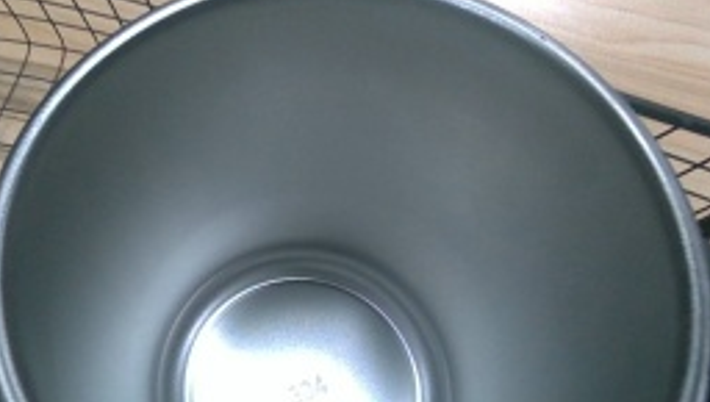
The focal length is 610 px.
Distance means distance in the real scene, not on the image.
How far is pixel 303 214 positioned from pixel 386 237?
0.049 ft

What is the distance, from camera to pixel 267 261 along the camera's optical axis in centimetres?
11.3

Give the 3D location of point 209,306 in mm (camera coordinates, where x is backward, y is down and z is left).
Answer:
(-111, 20, 27)

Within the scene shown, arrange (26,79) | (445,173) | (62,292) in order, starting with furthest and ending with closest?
1. (26,79)
2. (445,173)
3. (62,292)

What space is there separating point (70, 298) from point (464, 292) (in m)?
0.060

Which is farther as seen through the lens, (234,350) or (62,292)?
(234,350)

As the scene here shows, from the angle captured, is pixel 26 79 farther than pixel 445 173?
Yes

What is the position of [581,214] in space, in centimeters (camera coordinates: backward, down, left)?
(-8.4, 0.2, -2.9)

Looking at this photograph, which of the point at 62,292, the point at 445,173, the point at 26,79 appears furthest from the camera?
the point at 26,79

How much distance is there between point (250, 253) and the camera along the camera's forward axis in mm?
109

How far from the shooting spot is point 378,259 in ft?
0.362

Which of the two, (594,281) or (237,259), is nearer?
(594,281)

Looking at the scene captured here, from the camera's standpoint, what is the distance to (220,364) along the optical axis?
108 millimetres

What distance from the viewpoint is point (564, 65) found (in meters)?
0.078

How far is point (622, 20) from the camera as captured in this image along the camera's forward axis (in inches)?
9.95

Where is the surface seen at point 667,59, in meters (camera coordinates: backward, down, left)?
(-0.248, -0.054, -0.117)

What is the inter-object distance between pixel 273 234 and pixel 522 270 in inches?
1.66

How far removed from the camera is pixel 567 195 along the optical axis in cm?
8.4

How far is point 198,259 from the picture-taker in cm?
10.1

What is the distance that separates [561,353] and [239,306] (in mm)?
57

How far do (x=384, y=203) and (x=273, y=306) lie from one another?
32mm

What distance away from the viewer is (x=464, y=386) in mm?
101

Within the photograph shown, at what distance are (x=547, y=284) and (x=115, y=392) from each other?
0.064m
